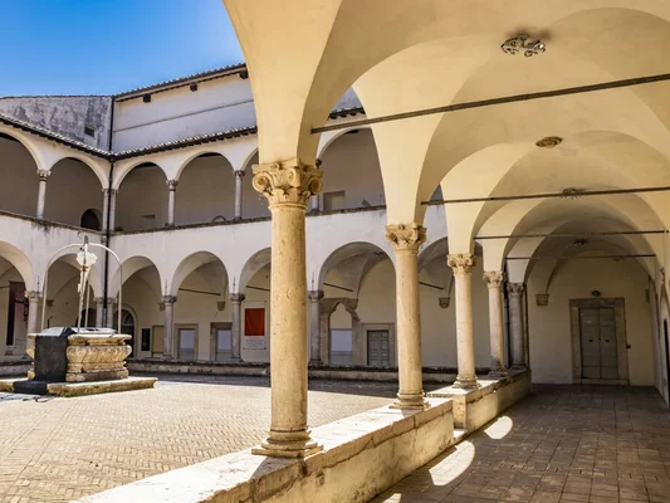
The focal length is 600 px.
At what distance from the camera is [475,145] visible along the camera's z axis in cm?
885

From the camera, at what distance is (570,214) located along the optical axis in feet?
49.7

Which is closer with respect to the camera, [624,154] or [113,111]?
[624,154]

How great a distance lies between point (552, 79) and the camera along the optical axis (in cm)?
715

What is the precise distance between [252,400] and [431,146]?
6.42 m

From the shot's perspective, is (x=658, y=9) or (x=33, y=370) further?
(x=33, y=370)

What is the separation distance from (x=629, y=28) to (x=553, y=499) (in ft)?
15.1

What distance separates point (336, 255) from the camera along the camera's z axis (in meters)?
18.3

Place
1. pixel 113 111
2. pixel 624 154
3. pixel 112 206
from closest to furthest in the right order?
pixel 624 154 < pixel 112 206 < pixel 113 111

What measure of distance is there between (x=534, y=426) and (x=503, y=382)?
2515mm

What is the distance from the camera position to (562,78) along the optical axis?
23.3 ft

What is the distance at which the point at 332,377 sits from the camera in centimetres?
1658

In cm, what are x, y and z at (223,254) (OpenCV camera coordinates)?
(-367, 10, 1972)

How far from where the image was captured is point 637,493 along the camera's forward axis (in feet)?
20.0

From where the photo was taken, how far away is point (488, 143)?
8.96 metres

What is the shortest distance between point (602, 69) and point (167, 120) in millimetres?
21295

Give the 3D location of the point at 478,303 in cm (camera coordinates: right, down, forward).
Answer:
(480, 175, 2018)

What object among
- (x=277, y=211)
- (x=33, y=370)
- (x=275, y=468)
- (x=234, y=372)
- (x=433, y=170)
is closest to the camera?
(x=275, y=468)

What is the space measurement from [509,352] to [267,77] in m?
14.0

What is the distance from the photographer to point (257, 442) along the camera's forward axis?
7.34 meters

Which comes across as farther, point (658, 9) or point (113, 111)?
point (113, 111)

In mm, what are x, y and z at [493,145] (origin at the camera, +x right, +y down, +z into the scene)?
(2439, -1636, 9279)

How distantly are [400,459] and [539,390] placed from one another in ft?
41.3
